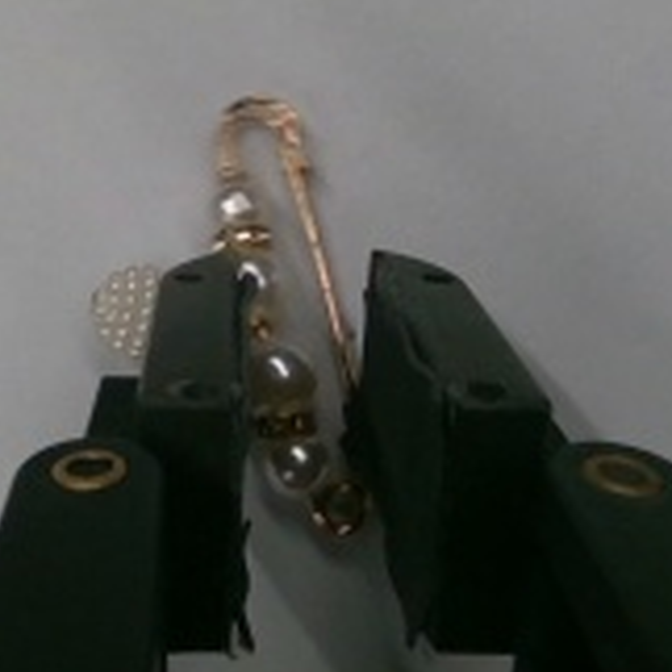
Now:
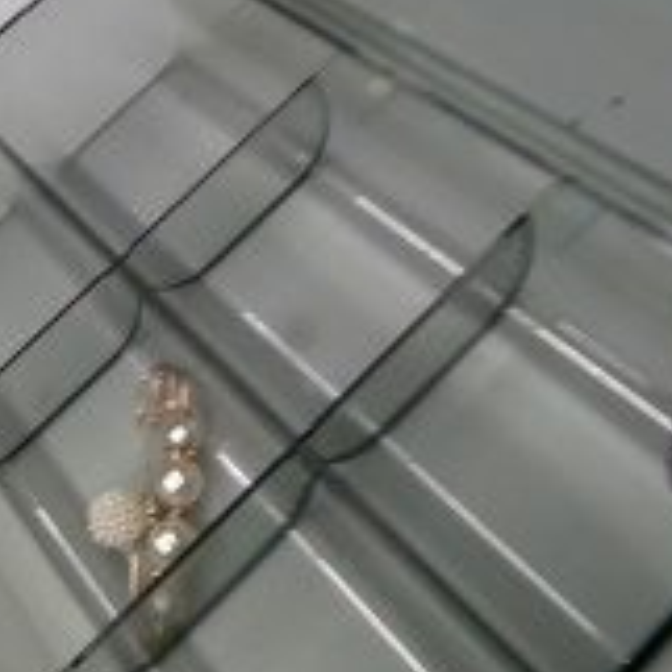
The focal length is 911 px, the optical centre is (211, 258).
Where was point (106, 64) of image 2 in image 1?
out of view
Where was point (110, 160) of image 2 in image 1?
out of view
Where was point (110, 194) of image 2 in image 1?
out of view
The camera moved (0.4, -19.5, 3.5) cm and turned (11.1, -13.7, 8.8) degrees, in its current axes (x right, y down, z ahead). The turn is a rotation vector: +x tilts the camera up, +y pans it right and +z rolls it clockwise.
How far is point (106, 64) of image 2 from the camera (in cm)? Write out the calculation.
In image 1: out of view, so can't triangulate
Estimated depth ≈ 23.8 cm
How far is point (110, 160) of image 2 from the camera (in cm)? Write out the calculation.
In image 1: out of view, so can't triangulate
Estimated depth ≈ 24.3 cm
